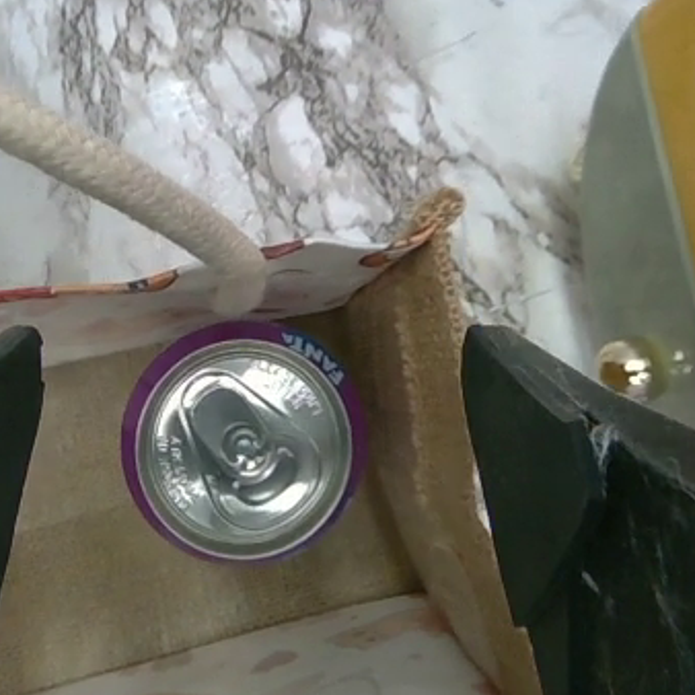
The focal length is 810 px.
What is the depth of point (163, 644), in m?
0.302
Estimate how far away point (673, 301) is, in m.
0.248
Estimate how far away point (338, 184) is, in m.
0.331
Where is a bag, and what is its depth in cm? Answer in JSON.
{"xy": [101, 597], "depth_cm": 30.3}
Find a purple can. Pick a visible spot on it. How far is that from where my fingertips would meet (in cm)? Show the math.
Where the fingertips would meet: pixel (252, 339), depth ≈ 14.9 cm
Purple can: pixel (241, 426), depth ≈ 20.1 cm
Forward = object depth - fingertip depth = 20.1 - 14.9 = 5.2 cm
Right of the fingertips ≈ -0.5 cm
Down from the fingertips ≈ 2.8 cm
Straight-line distance = √(forward² + right² + down²) = √(5.2² + (-0.5)² + 2.8²) = 5.9 cm
